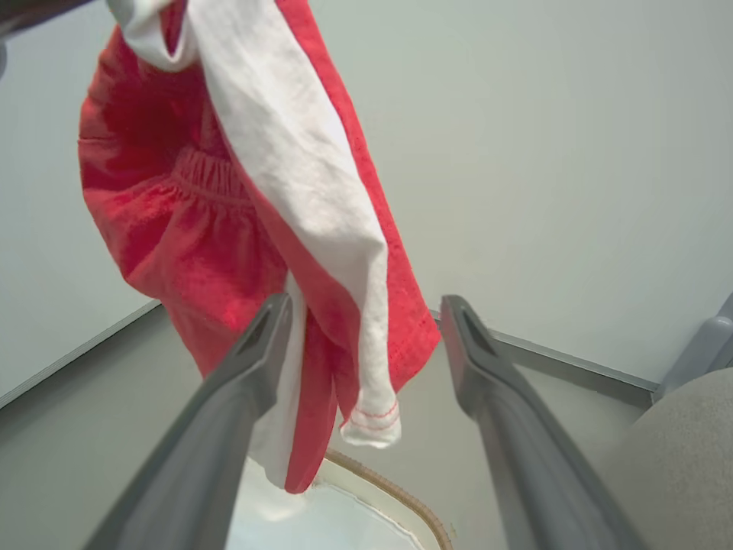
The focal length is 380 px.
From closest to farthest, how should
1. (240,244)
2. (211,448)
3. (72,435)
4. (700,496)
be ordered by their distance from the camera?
(211,448) < (240,244) < (700,496) < (72,435)

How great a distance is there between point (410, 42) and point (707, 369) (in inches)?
26.12

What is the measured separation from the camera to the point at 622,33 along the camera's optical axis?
44.2 centimetres

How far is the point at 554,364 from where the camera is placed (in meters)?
0.762

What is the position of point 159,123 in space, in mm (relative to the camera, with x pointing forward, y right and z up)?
(138, -79, 58)

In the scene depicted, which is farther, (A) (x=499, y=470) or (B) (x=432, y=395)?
(B) (x=432, y=395)

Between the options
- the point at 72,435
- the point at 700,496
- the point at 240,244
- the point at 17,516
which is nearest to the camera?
the point at 240,244

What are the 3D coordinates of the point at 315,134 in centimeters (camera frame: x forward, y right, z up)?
(12.0, -1.6, 4.5)

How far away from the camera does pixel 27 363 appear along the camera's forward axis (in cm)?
53.9

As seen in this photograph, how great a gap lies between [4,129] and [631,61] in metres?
0.778

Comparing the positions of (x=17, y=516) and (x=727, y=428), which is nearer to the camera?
(x=727, y=428)

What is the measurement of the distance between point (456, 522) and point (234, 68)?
0.580 m

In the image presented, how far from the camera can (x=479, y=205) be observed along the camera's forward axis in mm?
615

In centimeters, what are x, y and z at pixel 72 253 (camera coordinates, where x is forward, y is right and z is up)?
(55.4, -45.4, 3.4)

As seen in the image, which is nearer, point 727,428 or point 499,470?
point 499,470

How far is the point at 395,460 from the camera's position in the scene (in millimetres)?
571

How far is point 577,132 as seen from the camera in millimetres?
512

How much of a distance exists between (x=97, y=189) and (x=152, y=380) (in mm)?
629

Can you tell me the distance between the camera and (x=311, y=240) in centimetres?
11.9

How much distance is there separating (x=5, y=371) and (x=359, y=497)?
54.2 cm

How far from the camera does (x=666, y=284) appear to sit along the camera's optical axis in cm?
55.6

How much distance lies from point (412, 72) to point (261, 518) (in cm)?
63.2

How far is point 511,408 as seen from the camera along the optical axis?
7.3cm
